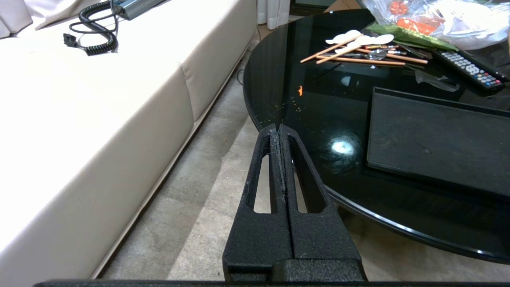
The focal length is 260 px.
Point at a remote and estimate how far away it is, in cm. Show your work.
Pixel: (486, 79)
Endpoints: (435, 51), (502, 87)
Span in the image = sqrt((502 - 435)^2 + (87 - 51)^2) = 76 px
Physical span ≈ 18.6 cm
Distance from the camera = focal length * physical span / span in the image = 260 * 18.6 / 76 = 63.6 cm
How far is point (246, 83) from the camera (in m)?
0.68
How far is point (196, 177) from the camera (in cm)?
104.6
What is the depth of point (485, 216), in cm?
40.8
